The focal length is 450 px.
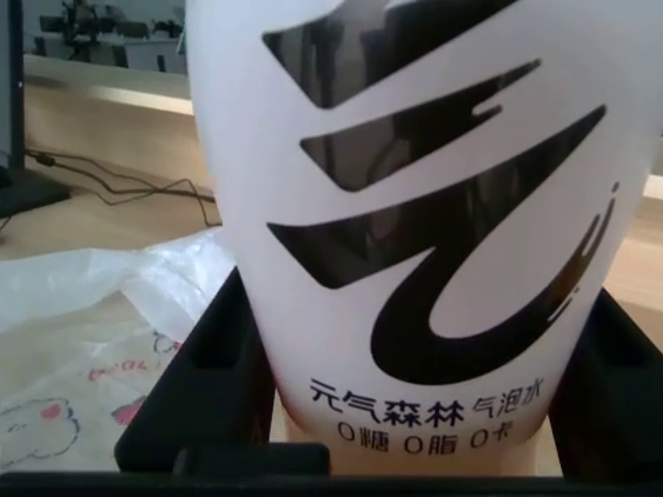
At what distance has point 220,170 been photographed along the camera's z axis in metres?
0.065

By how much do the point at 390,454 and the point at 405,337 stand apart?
0.028 m

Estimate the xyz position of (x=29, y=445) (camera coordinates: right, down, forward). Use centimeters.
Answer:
(-21.5, 14.1, 33.9)

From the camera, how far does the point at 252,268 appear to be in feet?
0.235

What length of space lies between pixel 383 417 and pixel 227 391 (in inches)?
1.03

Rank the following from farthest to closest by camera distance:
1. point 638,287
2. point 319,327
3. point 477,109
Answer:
point 638,287
point 319,327
point 477,109

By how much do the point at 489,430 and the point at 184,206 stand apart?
2.219 feet

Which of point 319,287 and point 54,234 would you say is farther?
point 54,234

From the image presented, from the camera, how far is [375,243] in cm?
5.7

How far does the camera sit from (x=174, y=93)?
655 millimetres

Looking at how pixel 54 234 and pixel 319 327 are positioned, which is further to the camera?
pixel 54 234

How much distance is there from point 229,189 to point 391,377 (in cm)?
3.7

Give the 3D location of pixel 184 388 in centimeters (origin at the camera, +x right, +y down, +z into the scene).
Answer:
(-2.4, 2.3, 7.7)

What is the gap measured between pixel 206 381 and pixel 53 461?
326 mm

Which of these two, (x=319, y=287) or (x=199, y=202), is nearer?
(x=319, y=287)

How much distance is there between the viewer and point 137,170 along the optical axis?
84.4cm

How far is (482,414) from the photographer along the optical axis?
0.237 feet

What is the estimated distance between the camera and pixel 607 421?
0.223 feet

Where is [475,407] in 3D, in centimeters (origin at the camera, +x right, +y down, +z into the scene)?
(2.3, 2.6, 7.1)

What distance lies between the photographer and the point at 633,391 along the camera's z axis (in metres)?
0.070

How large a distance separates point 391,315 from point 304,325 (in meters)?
0.015

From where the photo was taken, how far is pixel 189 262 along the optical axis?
455 mm

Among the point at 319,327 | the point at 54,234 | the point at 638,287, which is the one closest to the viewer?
the point at 319,327
